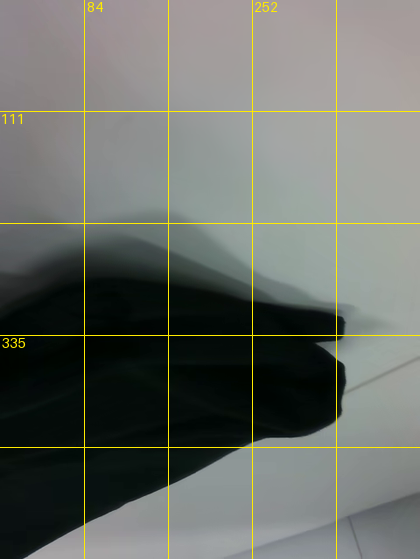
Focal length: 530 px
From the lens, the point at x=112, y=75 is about 12.7 cm away.
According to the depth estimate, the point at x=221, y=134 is 15.0 cm from the camera.
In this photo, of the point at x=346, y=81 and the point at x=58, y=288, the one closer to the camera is the point at x=346, y=81.
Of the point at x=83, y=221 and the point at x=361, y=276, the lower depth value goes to the point at x=83, y=221.
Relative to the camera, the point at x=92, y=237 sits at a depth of 17.5 cm.
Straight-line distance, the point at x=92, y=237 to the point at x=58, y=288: 2.8 cm.
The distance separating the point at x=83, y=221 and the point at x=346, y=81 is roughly 8.7 cm.
